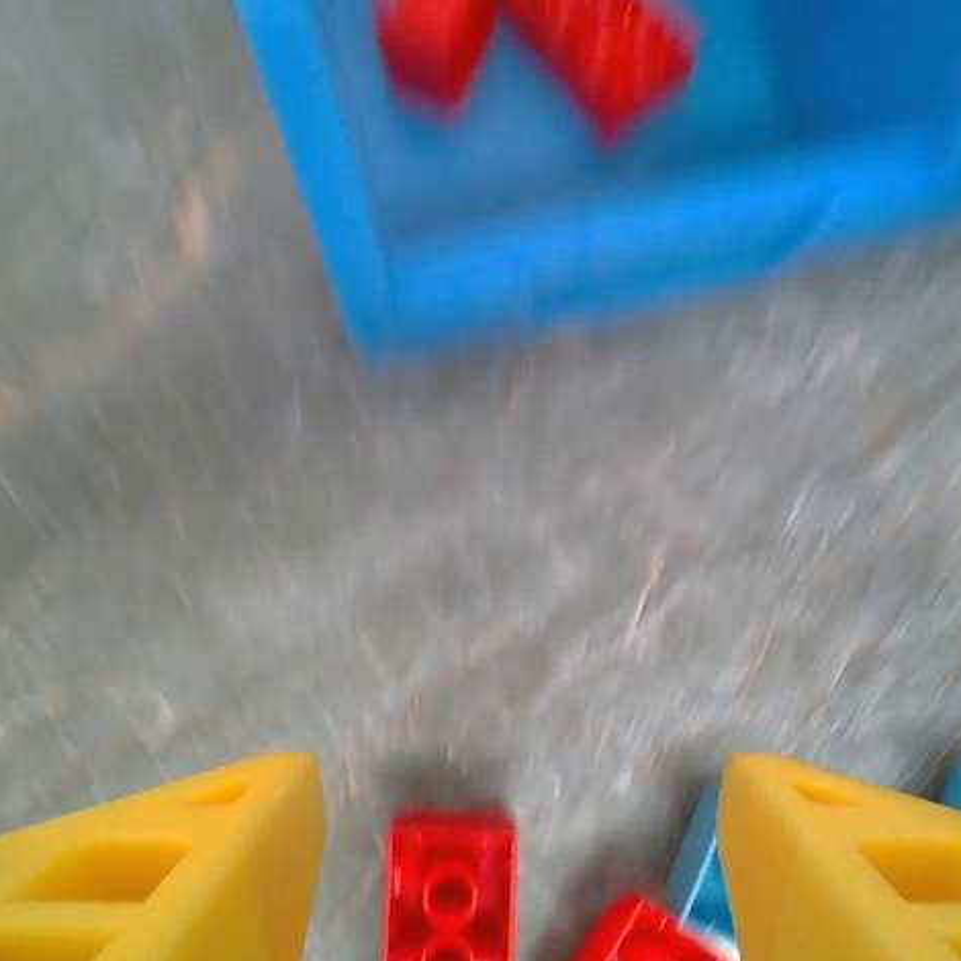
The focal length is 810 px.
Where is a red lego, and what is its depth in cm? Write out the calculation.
Pixel: (448, 914)
Opposite edges: (387, 895), (512, 899)
Apparent span = sqrt((512 - 387)**2 + (899 - 895)**2) = 125 px
Actual span ~ 3.2 cm
Depth = focal length * actual span / apparent span = 810 * 3.2 / 125 = 20.7 cm
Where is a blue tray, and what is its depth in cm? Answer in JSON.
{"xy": [831, 121], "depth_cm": 22.0}
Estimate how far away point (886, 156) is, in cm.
18.3
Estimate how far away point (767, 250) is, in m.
0.199
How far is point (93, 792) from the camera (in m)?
0.214
